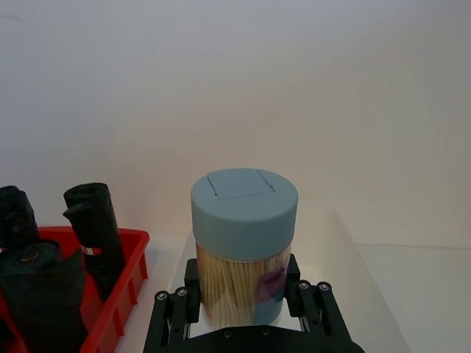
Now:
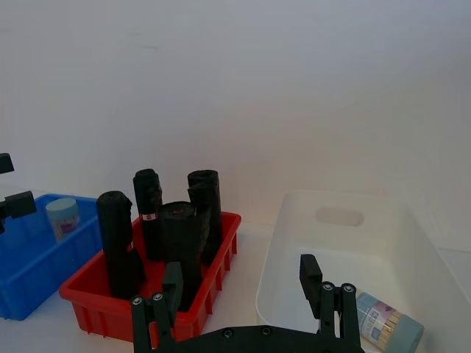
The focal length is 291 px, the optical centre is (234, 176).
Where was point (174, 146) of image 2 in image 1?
[61, 148]
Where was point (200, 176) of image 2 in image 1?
[82, 193]
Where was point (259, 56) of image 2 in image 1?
[158, 33]
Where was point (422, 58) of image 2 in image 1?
[344, 42]
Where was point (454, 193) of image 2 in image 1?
[378, 188]
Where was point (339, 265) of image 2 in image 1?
hidden
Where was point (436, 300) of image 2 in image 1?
[369, 326]
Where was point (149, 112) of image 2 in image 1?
[21, 104]
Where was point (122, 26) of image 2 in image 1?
out of view
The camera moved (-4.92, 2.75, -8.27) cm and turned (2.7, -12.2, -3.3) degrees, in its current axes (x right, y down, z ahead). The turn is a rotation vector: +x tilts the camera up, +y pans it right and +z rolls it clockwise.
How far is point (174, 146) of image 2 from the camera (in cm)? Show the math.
In image 1: (61, 148)
Lens distortion: small
Without the rotation = (61, 148) rotated by (-2.7, 12.2, 3.3) degrees = (138, 157)
Parallax in x = 138 - 174 = -36 px
Pixels from centre = 138 - 234 = -96 px
Depth = (focal length * move right - pixels from centre * move ahead) / parallax = (291 * (-4.92) - (-96) * (-8.27)) / (-36) = (-1431.72 - 793.92) / (-36) = -2225.64 / (-36) = 61.8 cm
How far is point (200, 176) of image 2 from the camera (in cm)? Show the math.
In image 1: (82, 193)
Lens distortion: small
Without the rotation = (82, 193) rotated by (-2.7, 12.2, 3.3) degrees = (153, 198)
Parallax in x = 153 - 200 = -47 px
Pixels from centre = 153 - 234 = -81 px
Depth = (focal length * move right - pixels from centre * move ahead) / parallax = (291 * (-4.92) - (-81) * (-8.27)) / (-47) = (-1431.72 - 669.87) / (-47) = -2101.59 / (-47) = 44.7 cm
